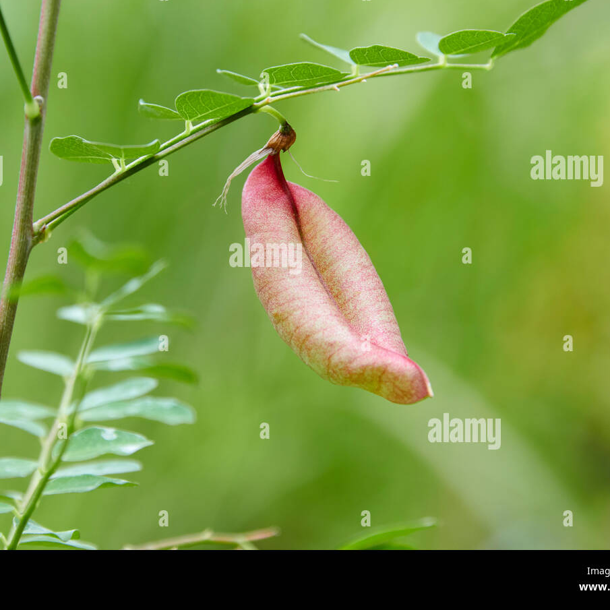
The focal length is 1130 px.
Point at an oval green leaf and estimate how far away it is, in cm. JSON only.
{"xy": [143, 411], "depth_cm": 21.4}
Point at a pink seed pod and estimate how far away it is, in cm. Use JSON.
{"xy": [323, 288], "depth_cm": 25.8}
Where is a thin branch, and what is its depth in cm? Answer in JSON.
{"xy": [21, 228], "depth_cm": 24.5}
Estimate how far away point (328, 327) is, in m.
0.248
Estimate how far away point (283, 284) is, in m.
0.252
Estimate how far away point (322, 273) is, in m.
0.265
